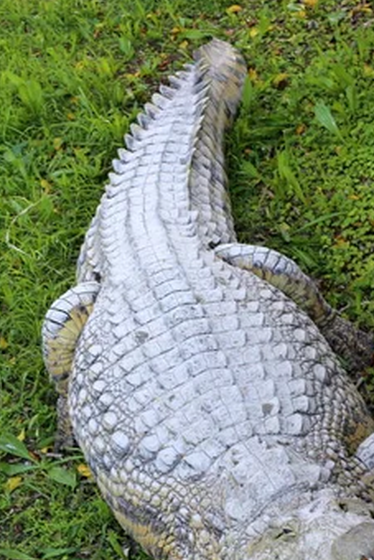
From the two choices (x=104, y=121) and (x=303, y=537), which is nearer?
(x=303, y=537)

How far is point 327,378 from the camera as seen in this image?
3.64m

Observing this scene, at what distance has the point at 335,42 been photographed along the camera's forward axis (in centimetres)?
577

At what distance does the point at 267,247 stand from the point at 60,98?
1.88m

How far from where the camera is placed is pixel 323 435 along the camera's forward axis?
11.2 feet

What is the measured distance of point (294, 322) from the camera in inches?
151

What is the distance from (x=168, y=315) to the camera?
12.3ft

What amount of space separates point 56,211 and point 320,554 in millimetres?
2891

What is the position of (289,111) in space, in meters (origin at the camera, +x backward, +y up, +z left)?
(-5.39, 0.88, -0.53)

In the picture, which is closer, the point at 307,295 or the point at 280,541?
the point at 280,541

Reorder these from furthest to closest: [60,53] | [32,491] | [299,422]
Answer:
[60,53] → [32,491] → [299,422]

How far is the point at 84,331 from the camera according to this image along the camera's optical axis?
4032 mm

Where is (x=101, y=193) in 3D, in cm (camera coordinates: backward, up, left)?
(-528, 45, 44)

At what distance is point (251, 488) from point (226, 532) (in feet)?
0.52

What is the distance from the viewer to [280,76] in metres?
5.62

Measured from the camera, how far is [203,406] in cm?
343

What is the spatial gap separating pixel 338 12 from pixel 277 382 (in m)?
3.11

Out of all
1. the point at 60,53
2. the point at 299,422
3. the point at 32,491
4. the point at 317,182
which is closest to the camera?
the point at 299,422

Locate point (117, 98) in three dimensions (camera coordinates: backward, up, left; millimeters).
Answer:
(-5717, 1012, 385)

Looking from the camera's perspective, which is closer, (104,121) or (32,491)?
(32,491)

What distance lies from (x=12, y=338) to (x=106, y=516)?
1.16 m

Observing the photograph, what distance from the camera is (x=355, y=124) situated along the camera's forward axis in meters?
5.18

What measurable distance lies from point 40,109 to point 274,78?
131 centimetres
